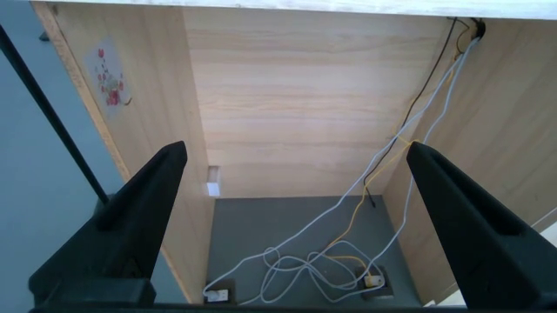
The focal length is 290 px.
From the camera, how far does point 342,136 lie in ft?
3.402

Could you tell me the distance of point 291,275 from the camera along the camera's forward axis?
107.0 centimetres

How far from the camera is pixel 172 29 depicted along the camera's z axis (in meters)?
0.604

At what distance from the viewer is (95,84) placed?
307 mm

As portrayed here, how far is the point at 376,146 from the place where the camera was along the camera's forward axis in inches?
42.71

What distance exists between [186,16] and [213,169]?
513mm

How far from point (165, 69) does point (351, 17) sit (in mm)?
481

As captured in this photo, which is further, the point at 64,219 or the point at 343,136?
the point at 64,219

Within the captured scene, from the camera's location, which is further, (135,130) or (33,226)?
(33,226)

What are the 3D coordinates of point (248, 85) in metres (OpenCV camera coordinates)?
(-0.079, -0.246, 0.852)

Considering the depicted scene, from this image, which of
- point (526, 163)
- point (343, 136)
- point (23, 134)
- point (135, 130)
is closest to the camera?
point (135, 130)

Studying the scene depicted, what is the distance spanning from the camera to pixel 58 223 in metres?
1.205

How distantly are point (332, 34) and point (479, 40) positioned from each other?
0.378m

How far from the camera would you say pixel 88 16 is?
291 millimetres

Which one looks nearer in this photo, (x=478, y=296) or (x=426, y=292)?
(x=478, y=296)

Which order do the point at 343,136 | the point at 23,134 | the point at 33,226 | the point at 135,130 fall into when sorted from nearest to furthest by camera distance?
the point at 135,130, the point at 343,136, the point at 33,226, the point at 23,134

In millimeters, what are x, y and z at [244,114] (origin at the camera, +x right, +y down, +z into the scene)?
(-97, -177, 923)

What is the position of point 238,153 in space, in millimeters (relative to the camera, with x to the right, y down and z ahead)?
(-131, -63, 1047)

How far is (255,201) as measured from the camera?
4.060 feet

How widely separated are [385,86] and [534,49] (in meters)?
0.340

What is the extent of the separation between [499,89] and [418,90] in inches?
9.13

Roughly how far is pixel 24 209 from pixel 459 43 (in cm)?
163.2

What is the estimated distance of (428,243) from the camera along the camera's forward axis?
3.280 ft
